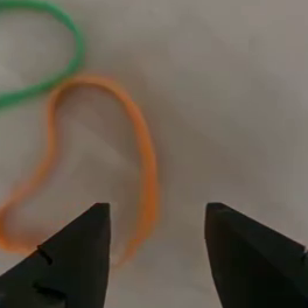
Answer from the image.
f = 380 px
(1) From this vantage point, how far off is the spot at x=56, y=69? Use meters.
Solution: Roughly 0.11 m.
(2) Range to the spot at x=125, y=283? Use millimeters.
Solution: Approximately 131 mm.
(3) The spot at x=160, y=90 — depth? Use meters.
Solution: Somewhere near 0.12 m.
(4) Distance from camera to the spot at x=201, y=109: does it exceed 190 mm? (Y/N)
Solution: N
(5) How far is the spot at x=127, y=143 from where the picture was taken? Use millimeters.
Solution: It's 122 mm away.
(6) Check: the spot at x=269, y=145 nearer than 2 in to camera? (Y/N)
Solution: N
